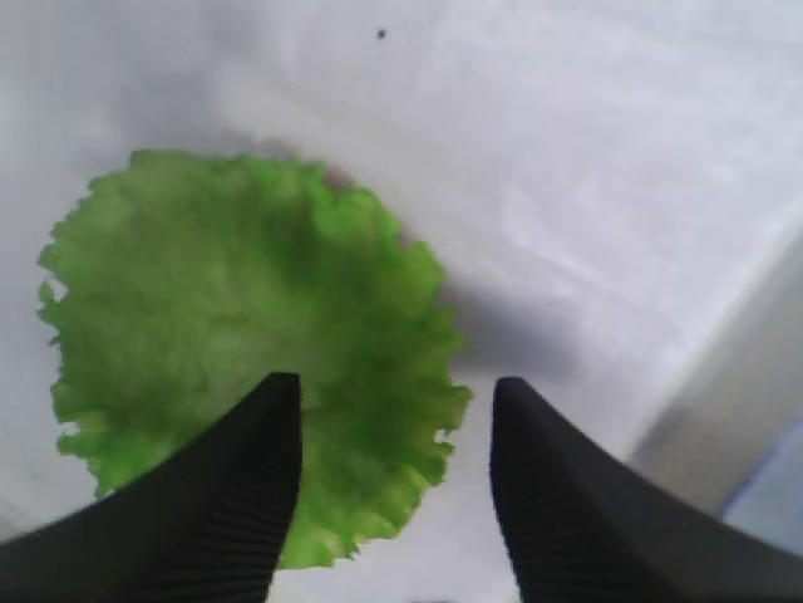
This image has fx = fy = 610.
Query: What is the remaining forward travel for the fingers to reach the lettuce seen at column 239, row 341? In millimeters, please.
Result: 24 millimeters
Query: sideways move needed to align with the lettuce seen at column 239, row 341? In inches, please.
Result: left 1.5 inches
